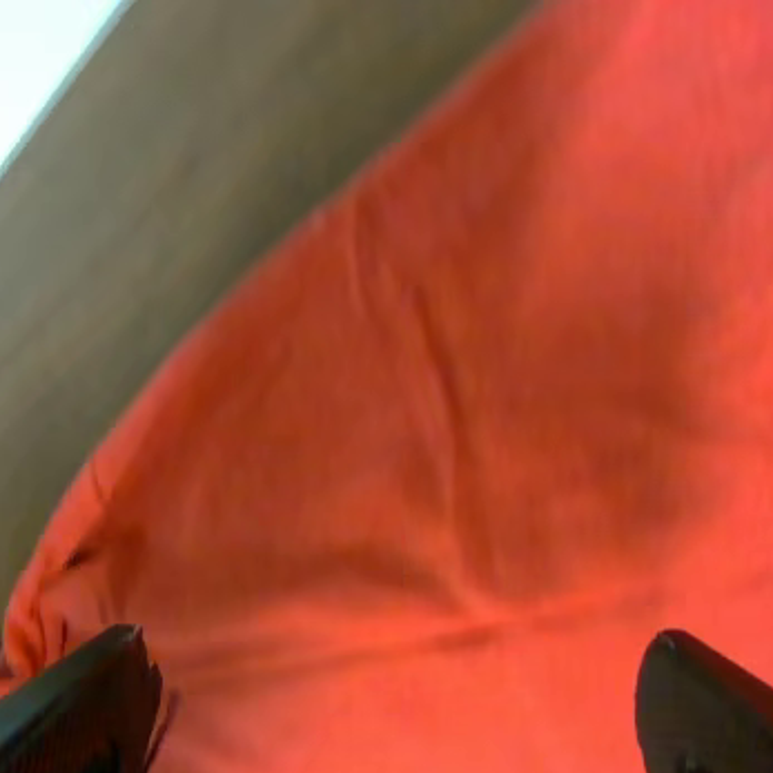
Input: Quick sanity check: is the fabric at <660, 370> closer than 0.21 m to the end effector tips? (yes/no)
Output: Yes
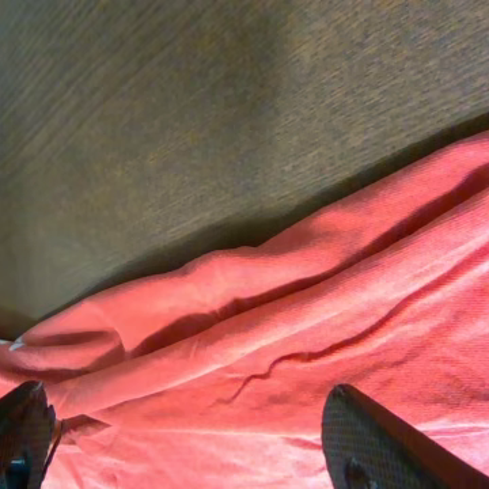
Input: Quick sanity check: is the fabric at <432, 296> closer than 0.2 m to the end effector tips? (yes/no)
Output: Yes
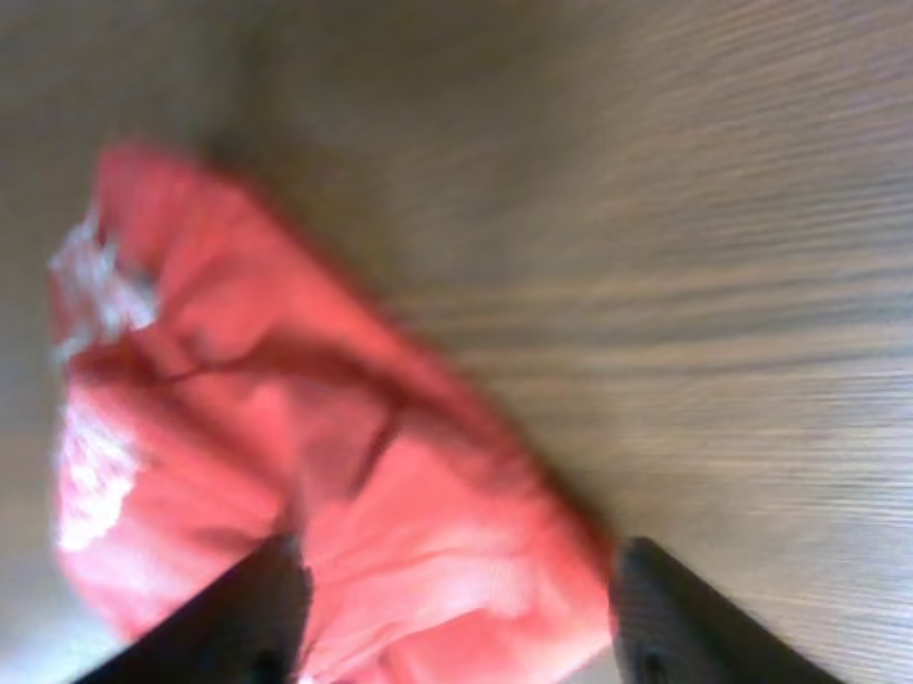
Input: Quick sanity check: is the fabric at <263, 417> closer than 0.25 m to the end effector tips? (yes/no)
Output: Yes
